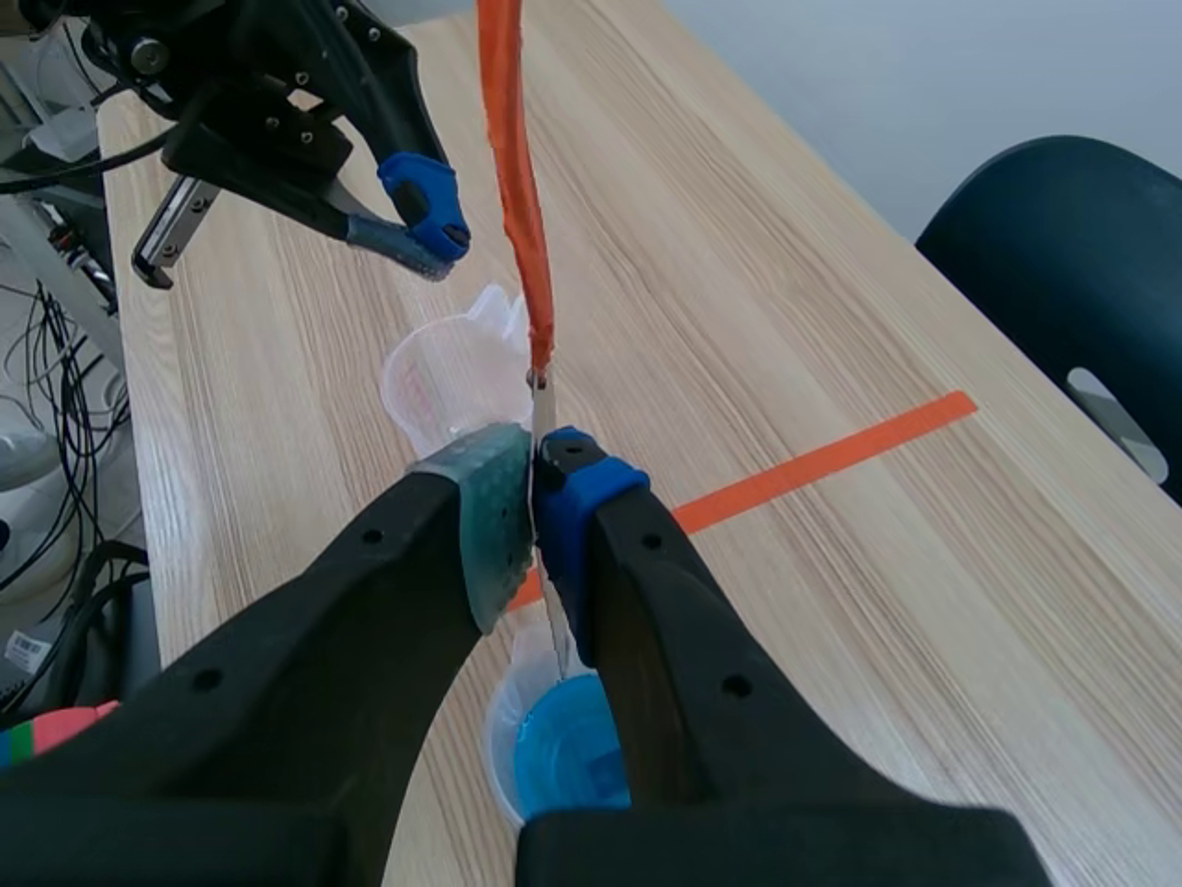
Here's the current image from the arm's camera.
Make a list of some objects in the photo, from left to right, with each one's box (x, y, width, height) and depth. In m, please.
1. clear plastic measuring cup: [380, 285, 152, 173], 0.446 m
2. clear plastic measuring cup: [484, 623, 146, 207], 0.361 m
3. orange tape strip: [510, 392, 467, 218], 0.455 m
4. black chair: [916, 137, 266, 367], 0.554 m

